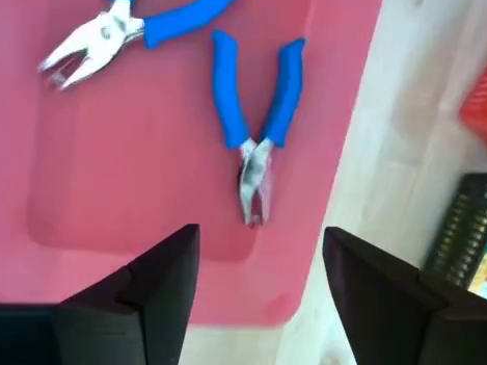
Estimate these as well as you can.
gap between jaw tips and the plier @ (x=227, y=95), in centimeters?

14.2

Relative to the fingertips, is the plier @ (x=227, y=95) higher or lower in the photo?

higher

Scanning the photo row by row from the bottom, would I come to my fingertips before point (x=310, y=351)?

no

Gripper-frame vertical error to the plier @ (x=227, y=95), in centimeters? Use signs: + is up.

3.2

